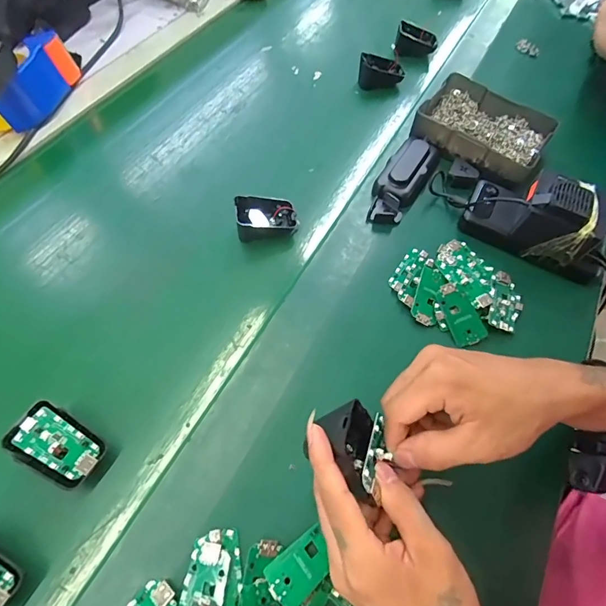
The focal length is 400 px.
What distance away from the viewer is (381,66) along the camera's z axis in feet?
1.886

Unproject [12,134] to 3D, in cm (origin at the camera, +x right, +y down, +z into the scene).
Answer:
(-38.1, -22.2, 51.7)

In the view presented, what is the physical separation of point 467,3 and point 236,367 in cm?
84.4

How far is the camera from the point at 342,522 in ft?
0.773

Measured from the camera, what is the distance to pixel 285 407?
1.202 ft

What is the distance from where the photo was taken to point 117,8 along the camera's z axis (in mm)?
679

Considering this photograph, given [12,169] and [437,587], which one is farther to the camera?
[12,169]

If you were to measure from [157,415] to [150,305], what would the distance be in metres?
0.138

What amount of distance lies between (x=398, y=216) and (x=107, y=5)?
0.687 meters

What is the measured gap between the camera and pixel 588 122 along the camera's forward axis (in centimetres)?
61.3

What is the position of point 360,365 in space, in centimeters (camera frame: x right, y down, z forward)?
(5.7, 6.0, 39.0)

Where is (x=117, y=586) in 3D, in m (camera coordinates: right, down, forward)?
(-0.131, 0.201, 0.300)

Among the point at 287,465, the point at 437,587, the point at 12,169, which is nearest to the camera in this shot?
the point at 437,587

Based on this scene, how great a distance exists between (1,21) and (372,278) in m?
0.719

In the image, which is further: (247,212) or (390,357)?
(247,212)

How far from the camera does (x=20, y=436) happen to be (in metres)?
0.328

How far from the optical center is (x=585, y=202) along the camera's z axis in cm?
38.2

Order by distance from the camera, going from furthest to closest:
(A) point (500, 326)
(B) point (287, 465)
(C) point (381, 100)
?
(C) point (381, 100) > (A) point (500, 326) > (B) point (287, 465)

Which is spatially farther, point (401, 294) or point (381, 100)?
point (381, 100)

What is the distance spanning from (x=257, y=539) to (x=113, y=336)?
1.022 ft

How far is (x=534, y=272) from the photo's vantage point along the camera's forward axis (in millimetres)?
441

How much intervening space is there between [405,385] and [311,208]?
27.8 centimetres

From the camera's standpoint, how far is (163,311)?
1.729 ft
